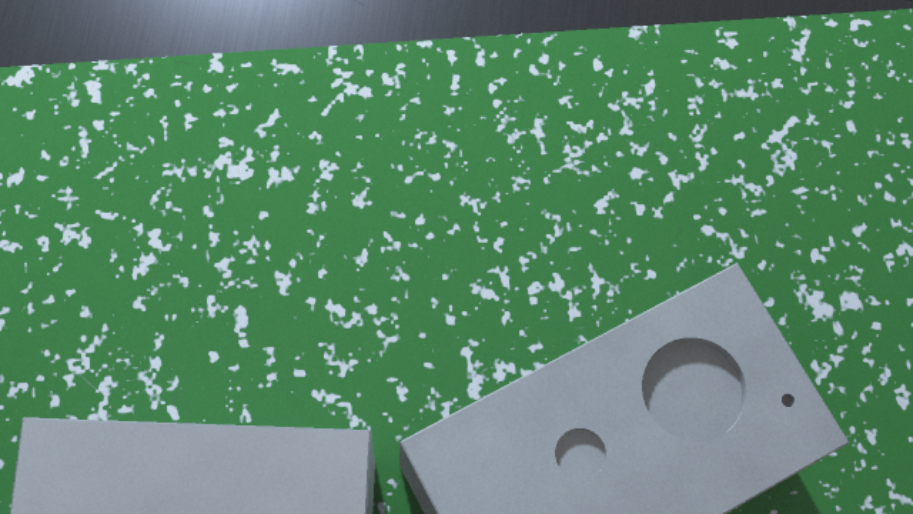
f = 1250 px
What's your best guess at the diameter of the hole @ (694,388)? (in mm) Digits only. 31
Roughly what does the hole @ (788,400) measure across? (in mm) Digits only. 4
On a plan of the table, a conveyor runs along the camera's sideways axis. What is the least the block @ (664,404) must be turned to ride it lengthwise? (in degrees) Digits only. 28
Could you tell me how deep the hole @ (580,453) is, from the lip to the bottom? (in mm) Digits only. 3
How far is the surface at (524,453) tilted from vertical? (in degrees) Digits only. 90
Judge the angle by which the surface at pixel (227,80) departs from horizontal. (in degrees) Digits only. 0
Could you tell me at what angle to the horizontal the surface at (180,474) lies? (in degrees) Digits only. 0
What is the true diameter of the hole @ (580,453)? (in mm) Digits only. 15
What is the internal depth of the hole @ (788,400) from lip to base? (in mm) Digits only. 4
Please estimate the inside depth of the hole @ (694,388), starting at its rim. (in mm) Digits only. 5
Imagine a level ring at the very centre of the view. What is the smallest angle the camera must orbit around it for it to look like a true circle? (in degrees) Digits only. 17
